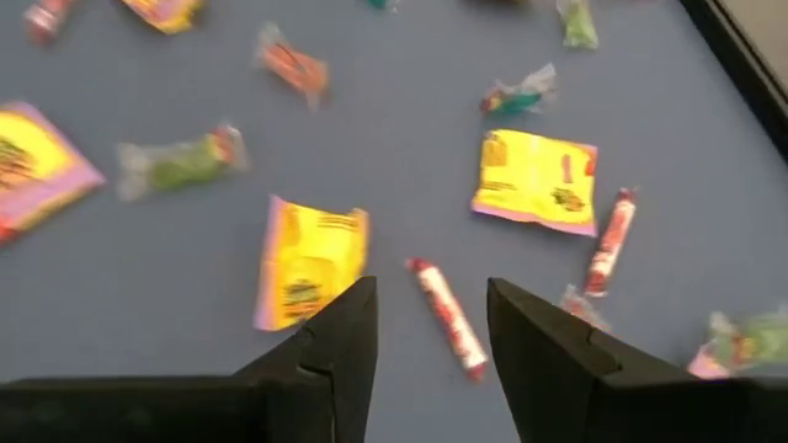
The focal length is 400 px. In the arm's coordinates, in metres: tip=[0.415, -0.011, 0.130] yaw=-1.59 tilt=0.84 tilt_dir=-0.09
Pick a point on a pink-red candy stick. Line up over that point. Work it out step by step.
Pink-red candy stick: at (466, 345)
Where the gripper would land: (399, 363)
Gap right in the picture ≈ 0.037 m
Gap up in the picture ≈ 0.009 m
Picture right, in the arm's axes = (cos(yaw), sin(yaw)) = (cos(-1.59), sin(-1.59)) = (-0.019, -1.000)
Picture up, in the arm's axes = (-sin(yaw), cos(yaw)) = (1.000, -0.019)
Move = gap right · picture right + gap up · picture up = 0.037 · (-0.019, -1.000) + 0.009 · (1.000, -0.019) = (0.008, -0.037) m
New position = tip + move = (0.415, -0.011) + (0.008, -0.037) = (0.423, -0.048) m
Length of the move = √(0.008² + (-0.037)²) = 0.038 m
Lined up already (within 0.02 m)? 0.038 ≥ 0.02, so no
